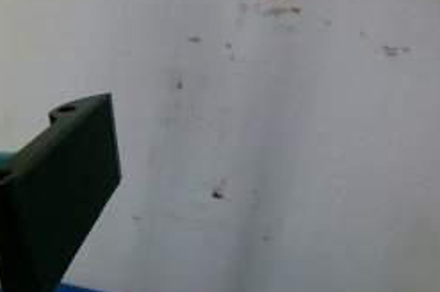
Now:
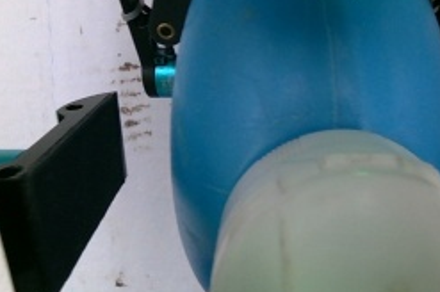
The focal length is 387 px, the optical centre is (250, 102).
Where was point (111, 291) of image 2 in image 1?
[205, 201]
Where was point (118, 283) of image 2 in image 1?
[216, 194]
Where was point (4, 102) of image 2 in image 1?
out of view
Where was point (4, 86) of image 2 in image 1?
out of view
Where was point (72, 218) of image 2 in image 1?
on the gripper
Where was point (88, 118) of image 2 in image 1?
on the gripper
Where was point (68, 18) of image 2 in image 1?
out of view
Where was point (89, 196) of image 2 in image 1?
on the gripper
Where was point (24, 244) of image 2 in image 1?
on the gripper
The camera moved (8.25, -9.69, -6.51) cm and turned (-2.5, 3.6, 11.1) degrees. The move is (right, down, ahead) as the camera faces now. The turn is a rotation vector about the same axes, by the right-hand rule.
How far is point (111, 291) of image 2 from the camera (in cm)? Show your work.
Same point in image 1: (205, 201)
Lens distortion: small
Corrected for the turn = (205, 201) rotated by (2.5, -3.6, -11.1) degrees = (199, 193)
Disparity in y = 193 − 291 = -98 px
Pixels from centre = 193 − 102 = 91 px
Depth = (focal length × move down − pixels from centre × move ahead) / disparity = (387 × (-9.69) − 91 × (-6.51)) / (-98) = (-3750.03 − (-592.41)) / (-98) = -3157.62 / (-98) = 32.2 cm
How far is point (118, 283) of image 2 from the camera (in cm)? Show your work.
Same point in image 1: (216, 194)
Lens distortion: small
Corrected for the turn = (216, 194) rotated by (2.5, -3.6, -11.1) degrees = (209, 184)
Disparity in y = 184 − 283 = -99 px
Pixels from centre = 184 − 102 = 82 px
Depth = (focal length × move down − pixels from centre × move ahead) / disparity = (387 × (-9.69) − 82 × (-6.51)) / (-99) = (-3750.03 − (-533.82)) / (-99) = -3216.21 / (-99) = 32.5 cm
